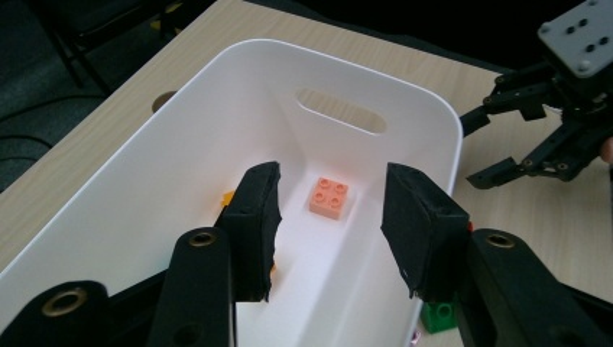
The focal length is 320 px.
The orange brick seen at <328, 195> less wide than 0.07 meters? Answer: Yes.
